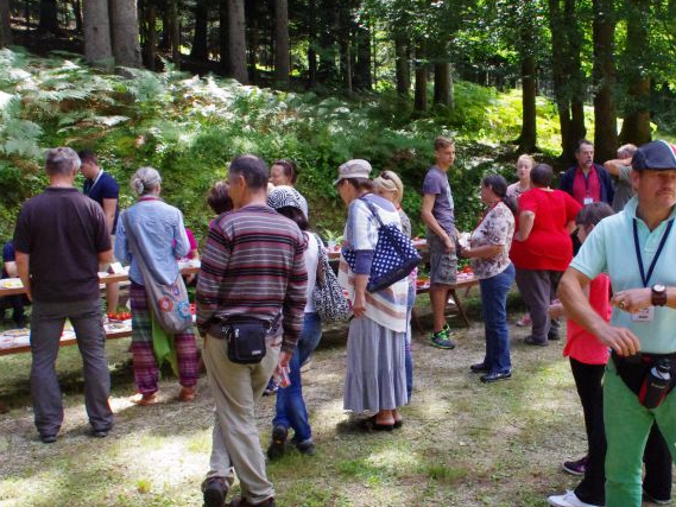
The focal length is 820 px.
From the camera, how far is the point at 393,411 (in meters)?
5.84

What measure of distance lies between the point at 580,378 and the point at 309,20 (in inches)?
773

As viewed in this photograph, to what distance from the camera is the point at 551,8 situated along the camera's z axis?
1348 cm

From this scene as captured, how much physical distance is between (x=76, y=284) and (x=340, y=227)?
21.8 feet

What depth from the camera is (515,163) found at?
55.0 ft

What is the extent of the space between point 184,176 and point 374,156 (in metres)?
3.16

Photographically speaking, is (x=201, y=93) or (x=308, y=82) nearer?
(x=201, y=93)

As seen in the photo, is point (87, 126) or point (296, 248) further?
point (87, 126)

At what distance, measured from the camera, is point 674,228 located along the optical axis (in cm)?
326

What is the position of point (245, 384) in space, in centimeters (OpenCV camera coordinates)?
(-48, 69, 436)

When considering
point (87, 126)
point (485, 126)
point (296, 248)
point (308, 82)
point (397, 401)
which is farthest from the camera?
point (308, 82)

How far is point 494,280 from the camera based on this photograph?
7124mm

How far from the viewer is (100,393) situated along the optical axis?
19.8 ft

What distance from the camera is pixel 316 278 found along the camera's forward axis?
5.57 meters

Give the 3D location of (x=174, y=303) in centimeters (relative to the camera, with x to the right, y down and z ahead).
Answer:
(-127, 39, 660)

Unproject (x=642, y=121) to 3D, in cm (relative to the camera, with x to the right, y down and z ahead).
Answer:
(555, -242, 1449)

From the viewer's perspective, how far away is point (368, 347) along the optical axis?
5705 mm

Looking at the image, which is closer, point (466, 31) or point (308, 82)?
point (466, 31)

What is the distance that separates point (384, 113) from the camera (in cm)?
1847

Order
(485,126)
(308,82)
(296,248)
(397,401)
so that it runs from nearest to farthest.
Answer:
(296,248) → (397,401) → (485,126) → (308,82)

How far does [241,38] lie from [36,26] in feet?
45.0

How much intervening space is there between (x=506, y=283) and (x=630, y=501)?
377cm

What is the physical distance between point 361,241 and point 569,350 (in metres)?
1.66
